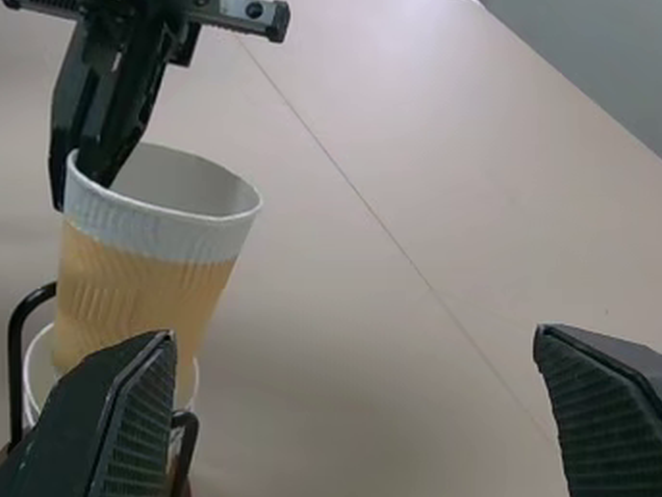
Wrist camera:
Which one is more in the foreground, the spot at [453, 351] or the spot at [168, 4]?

The spot at [168, 4]

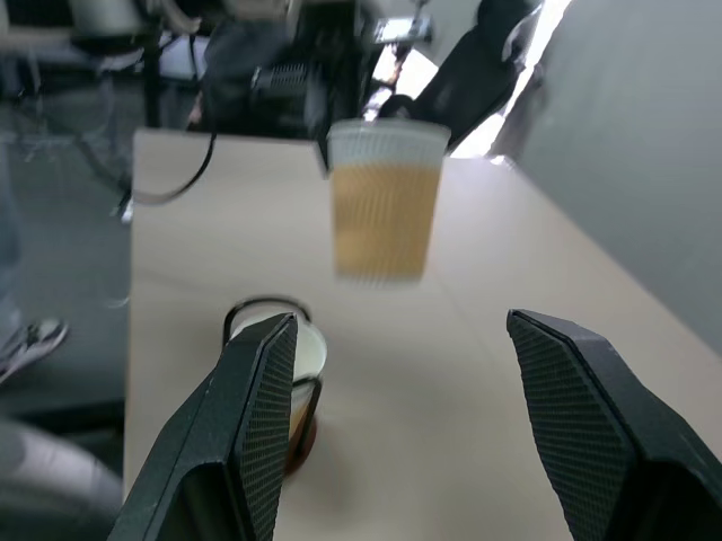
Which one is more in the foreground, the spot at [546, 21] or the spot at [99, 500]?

The spot at [99, 500]

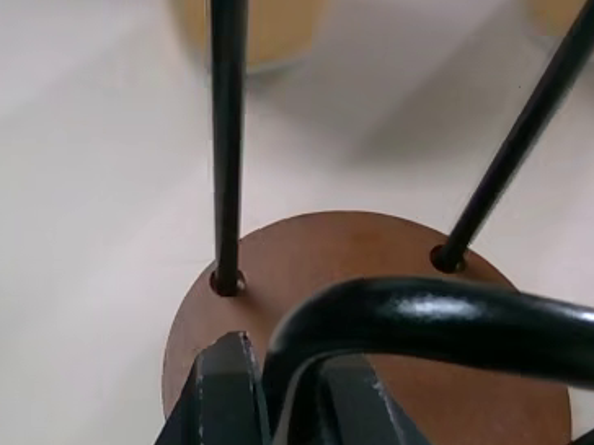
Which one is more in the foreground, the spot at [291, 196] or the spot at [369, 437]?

The spot at [369, 437]

